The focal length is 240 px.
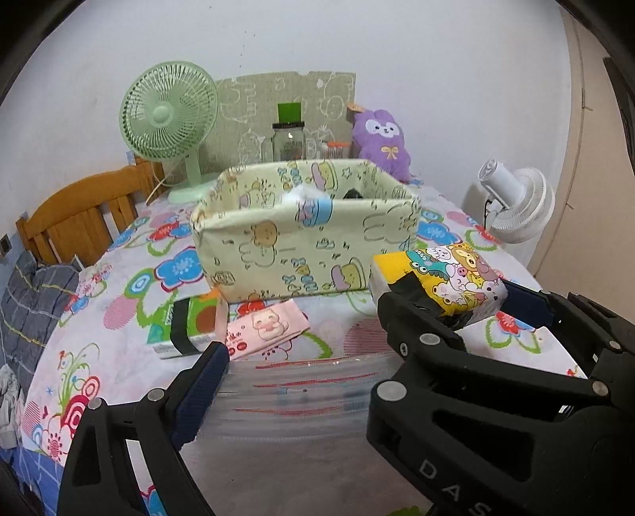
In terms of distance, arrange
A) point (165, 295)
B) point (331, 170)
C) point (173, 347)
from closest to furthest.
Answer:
point (173, 347), point (165, 295), point (331, 170)

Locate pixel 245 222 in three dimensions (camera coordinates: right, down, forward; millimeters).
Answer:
(-56, -41, 173)

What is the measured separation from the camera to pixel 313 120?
0.56 metres

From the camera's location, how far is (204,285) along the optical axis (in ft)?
0.85

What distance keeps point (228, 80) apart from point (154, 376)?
0.67 m

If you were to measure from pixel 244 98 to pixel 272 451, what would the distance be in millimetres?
712

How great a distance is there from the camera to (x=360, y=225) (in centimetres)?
19.7

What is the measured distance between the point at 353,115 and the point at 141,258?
60.6cm

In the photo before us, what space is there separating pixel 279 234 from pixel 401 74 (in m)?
0.67

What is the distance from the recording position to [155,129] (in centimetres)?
32.0

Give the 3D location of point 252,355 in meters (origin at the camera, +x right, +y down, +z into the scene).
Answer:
(-0.056, 0.064, 0.190)

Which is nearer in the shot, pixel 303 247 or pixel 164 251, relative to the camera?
pixel 303 247

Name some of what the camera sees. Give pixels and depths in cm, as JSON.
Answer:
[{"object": "green tissue pack", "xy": [183, 326], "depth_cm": 17.8}, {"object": "pink wipes pack", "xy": [266, 328], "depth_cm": 20.1}]

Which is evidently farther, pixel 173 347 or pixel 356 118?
pixel 356 118

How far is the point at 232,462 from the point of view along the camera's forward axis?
0.12m

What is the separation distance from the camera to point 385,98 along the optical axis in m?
0.53

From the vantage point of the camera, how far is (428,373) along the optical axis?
0.210 ft

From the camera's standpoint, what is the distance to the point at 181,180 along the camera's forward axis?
0.60 m
